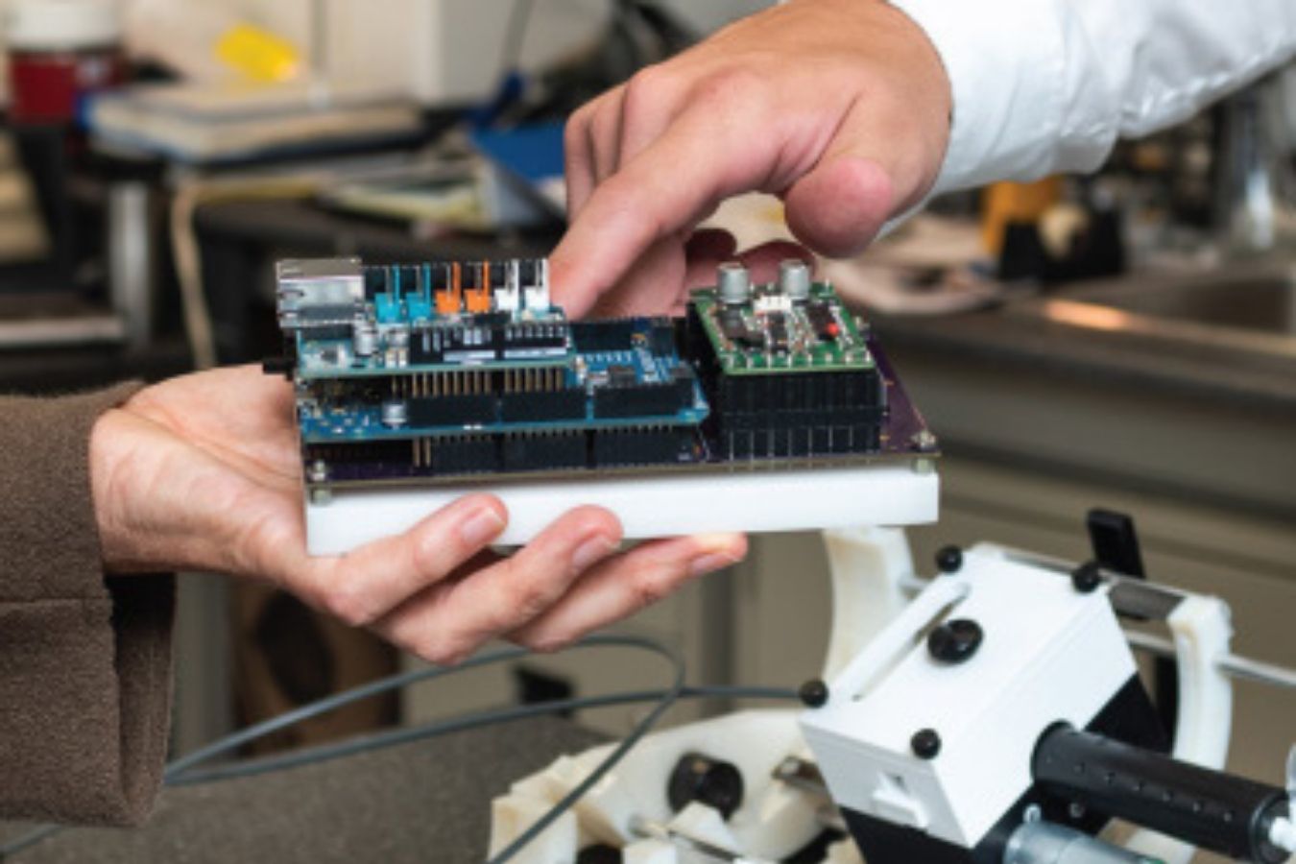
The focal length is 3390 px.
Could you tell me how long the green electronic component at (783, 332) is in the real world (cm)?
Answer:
~4.2 cm
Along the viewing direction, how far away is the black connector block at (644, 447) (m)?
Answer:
~0.825 m
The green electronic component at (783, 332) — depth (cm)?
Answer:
~84.8 cm
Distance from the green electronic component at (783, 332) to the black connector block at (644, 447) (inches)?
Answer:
~2.0 in
